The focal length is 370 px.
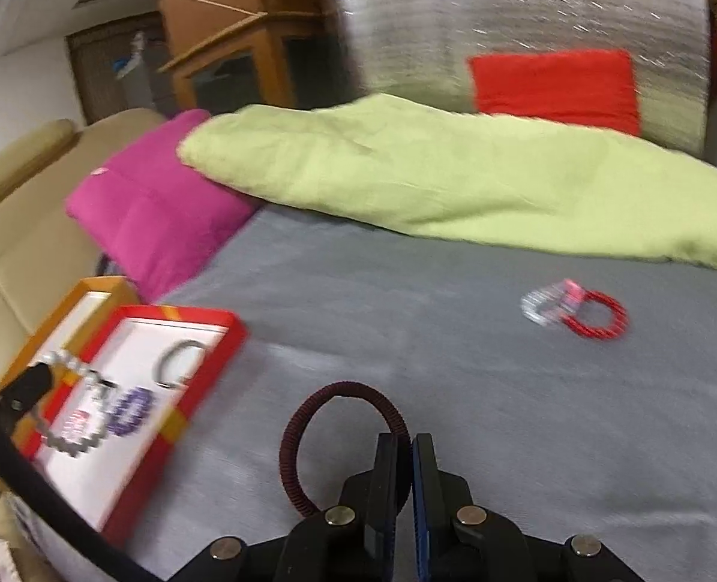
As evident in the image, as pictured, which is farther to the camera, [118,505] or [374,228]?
[374,228]

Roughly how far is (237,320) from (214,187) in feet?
1.05

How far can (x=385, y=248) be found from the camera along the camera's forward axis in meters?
0.46

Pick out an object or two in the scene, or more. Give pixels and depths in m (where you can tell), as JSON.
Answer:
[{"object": "grey bed cover", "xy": [574, 434], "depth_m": 0.201}, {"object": "pale bracelet", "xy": [547, 302]}, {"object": "green blanket", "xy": [484, 183], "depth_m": 0.406}, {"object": "dark red hair tie", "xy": [328, 404]}, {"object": "red bracelet", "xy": [601, 317]}]

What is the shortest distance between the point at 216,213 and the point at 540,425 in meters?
0.54

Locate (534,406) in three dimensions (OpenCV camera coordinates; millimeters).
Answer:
(123, 79, 229)

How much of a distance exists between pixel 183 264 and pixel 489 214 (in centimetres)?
44.0

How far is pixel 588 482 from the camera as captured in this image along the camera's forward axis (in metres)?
0.17

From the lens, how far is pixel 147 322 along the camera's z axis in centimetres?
44.9

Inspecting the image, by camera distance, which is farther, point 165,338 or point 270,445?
point 165,338

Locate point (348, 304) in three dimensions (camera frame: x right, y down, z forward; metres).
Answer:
(-0.010, 0.013, 0.378)

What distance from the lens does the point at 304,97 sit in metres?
0.95

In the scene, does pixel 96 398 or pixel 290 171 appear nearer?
pixel 96 398

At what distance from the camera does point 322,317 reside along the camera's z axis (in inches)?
14.54

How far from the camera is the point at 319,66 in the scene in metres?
0.95

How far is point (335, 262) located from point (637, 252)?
0.36m

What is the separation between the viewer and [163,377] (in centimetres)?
34.6

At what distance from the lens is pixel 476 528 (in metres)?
0.06
